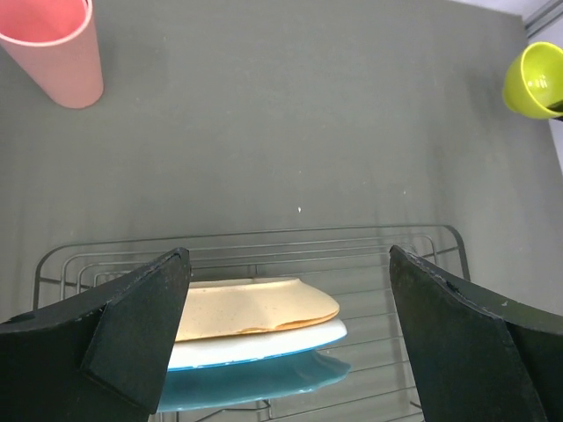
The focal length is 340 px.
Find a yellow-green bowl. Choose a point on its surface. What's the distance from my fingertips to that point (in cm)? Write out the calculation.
Where the fingertips would meet: at (288, 255), depth: about 14.9 cm
Yellow-green bowl: at (532, 88), depth: about 52.4 cm
Forward = object depth - fingertip depth = 52.4 - 14.9 = 37.5 cm
Right of the fingertips: about 37.9 cm
Down from the fingertips: about -20.9 cm
Total distance = sqrt(forward^2 + right^2 + down^2) = sqrt(37.5^2 + 37.9^2 + (-20.9)^2) = 57.3 cm
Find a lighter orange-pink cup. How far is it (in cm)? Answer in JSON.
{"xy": [65, 74], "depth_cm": 32.2}
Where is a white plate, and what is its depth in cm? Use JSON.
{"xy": [225, 351], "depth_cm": 19.0}
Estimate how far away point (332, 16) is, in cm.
53.9
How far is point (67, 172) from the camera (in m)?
0.377
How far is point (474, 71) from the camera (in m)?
0.610
